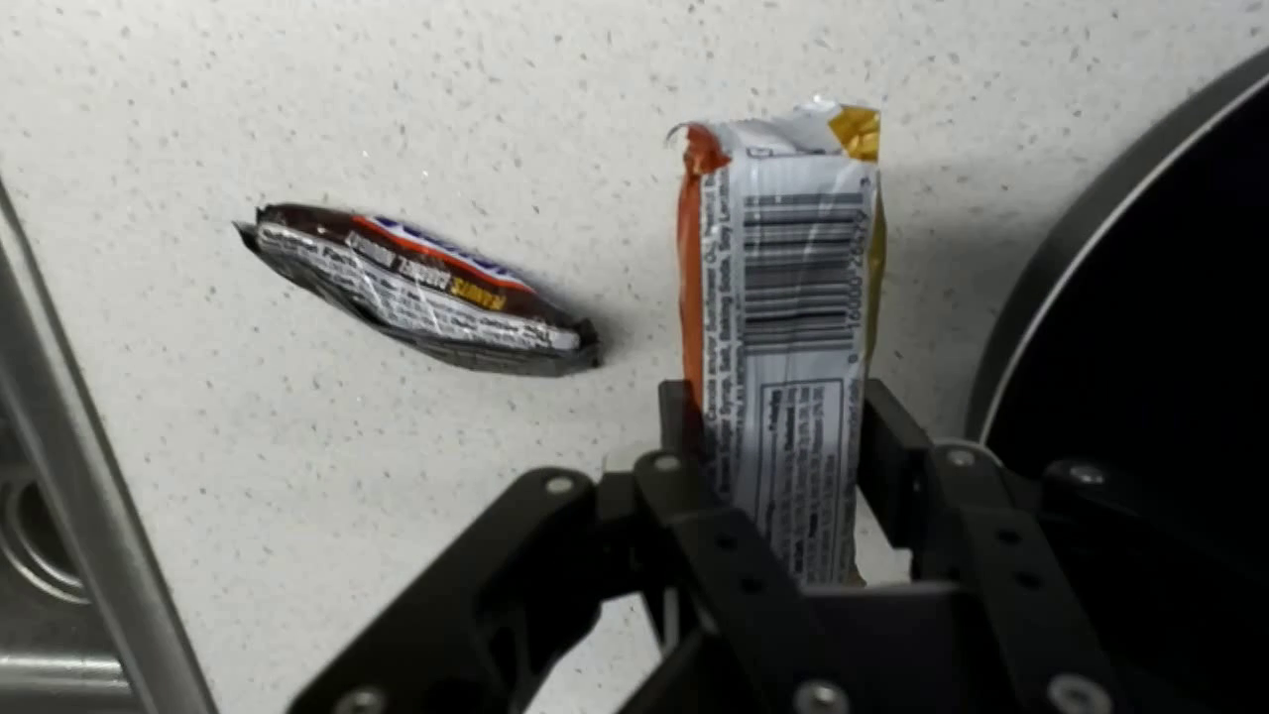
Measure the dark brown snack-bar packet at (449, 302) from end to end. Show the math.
True size ≈ 12.1 cm
Endpoints: (256, 211), (588, 367)
Size in pixels = √((588 - 256)² + (367 - 211)²) = 367 px
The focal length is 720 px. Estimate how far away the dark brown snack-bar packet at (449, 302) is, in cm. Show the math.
Depth = focal length × true size / size in pixels = 720 × 12.1 / 367 = 23.7 cm
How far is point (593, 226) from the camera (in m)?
0.25
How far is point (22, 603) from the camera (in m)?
0.52
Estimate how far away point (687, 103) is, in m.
0.23
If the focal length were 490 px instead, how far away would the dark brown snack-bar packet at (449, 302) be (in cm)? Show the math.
Depth = focal length × true size / size in pixels = 490 × 12.1 / 367 = 16.2 cm
